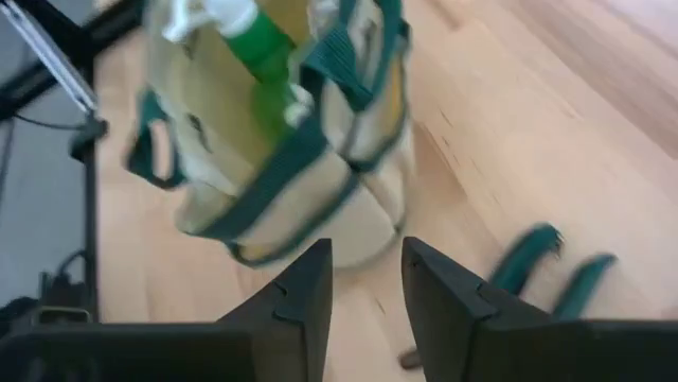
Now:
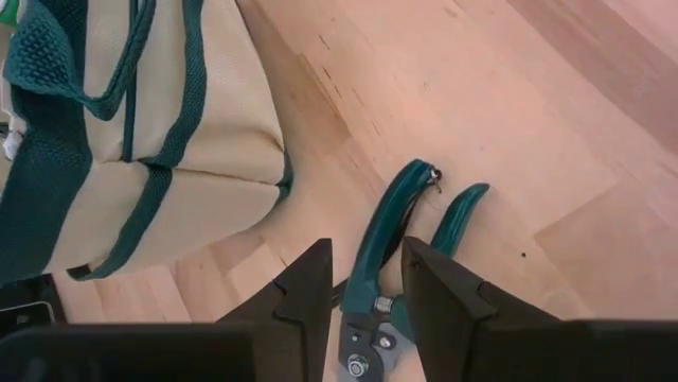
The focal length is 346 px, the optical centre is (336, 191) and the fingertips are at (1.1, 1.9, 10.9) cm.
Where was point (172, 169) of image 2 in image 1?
[361, 175]
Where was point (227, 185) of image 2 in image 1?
[375, 207]
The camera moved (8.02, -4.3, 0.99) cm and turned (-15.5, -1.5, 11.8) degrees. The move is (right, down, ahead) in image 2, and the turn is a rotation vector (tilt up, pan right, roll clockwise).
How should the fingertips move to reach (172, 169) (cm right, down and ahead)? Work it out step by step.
Same point in image 1: (361, 175)
Lens distortion: small
Corrected for the turn = (361, 175) rotated by (15.5, 1.5, -11.8) degrees = (358, 72)
Shift in x = 358 − 172 = 186 px
Pixels from centre = 358 − 336 = 22 px
Depth = (focal length × move right − pixels from centre × move ahead) / shift = (346 × 8.02 − 22 × 0.99) / 186 = (2774.92 − 21.78) / 186 = 2753.14 / 186 = 14.8 cm
Right of the camera = (x − centre x) × depth / focal length = (172 − 336) × 14.8 / 346 = -7.0 cm
Down from the camera = (y − centre y) × depth / focal length = (169 − 191) × 14.8 / 346 = -0.9 cm
Offset = (right, down, depth) − fingertips = (-7.0, -0.9, 14.8) − (1.1, 1.9, 10.9) = (-8.1, -2.8, 3.9) cm
Between the fingers? no
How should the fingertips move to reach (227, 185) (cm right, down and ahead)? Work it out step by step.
Same point in image 1: (375, 207)
Lens distortion: small
Corrected for the turn = (375, 207) rotated by (15.5, 1.5, -11.8) degrees = (378, 103)
Shift in x = 378 − 227 = 151 px
Pixels from centre = 378 − 336 = 42 px
Depth = (focal length × move right − pixels from centre × move ahead) / shift = (346 × 8.02 − 42 × 0.99) / 151 = (2774.92 − 41.58) / 151 = 2733.34 / 151 = 18.1 cm
Right of the camera = (x − centre x) × depth / focal length = (227 − 336) × 18.1 / 346 = -5.7 cm
Down from the camera = (y − centre y) × depth / focal length = (185 − 191) × 18.1 / 346 = -0.3 cm
Offset = (right, down, depth) − fingertips = (-5.7, -0.3, 18.1) − (1.1, 1.9, 10.9) = (-6.8, -2.2, 7.2) cm
Between the fingers? no
